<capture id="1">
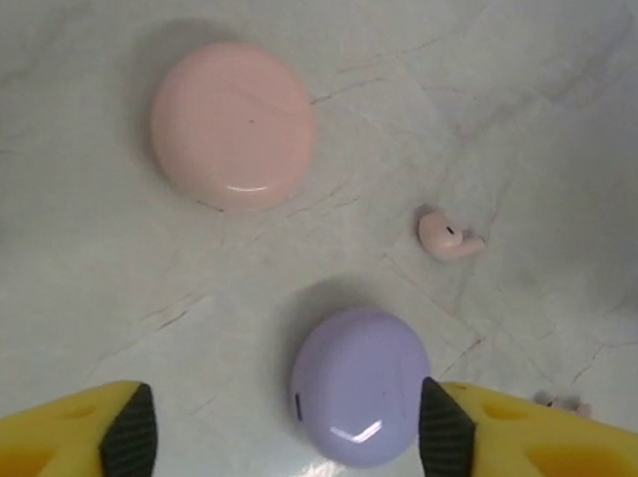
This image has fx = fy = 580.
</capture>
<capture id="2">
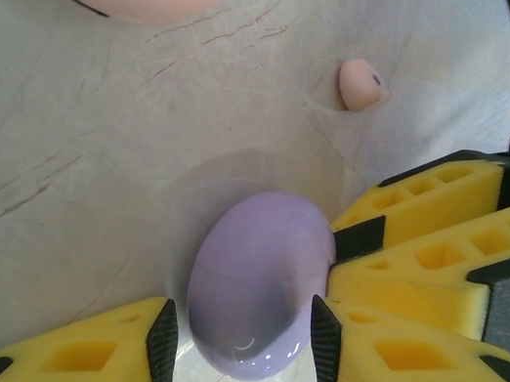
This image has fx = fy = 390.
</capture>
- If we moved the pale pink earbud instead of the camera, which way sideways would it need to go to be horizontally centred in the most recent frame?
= left
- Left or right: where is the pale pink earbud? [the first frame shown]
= right
